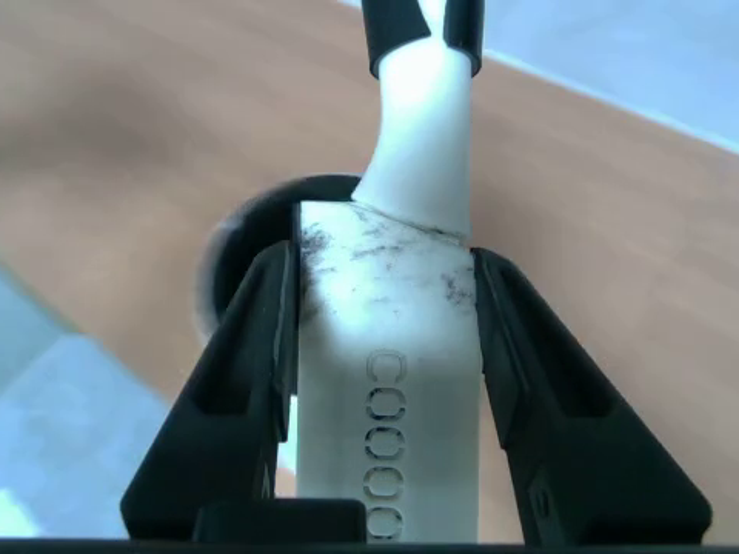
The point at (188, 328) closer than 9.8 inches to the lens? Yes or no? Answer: no
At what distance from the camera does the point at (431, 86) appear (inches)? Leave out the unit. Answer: 4.9
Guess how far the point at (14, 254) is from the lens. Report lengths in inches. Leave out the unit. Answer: 20.2
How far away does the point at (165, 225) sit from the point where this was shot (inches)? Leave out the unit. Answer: 20.8
